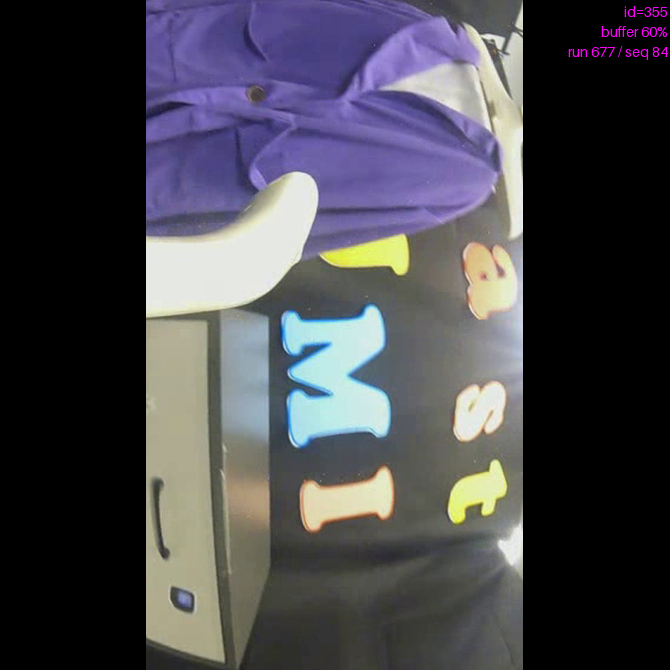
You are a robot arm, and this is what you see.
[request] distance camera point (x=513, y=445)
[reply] about 1117 millimetres
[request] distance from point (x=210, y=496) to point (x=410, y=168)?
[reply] about 475 millimetres
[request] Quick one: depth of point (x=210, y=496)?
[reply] about 406 millimetres
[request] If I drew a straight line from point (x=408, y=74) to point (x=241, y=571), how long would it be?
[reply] about 736 millimetres
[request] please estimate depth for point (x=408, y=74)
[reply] about 447 millimetres
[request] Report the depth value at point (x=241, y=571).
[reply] about 467 millimetres
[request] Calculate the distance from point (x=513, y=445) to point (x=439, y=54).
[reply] about 1124 millimetres
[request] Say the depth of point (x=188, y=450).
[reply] about 402 millimetres
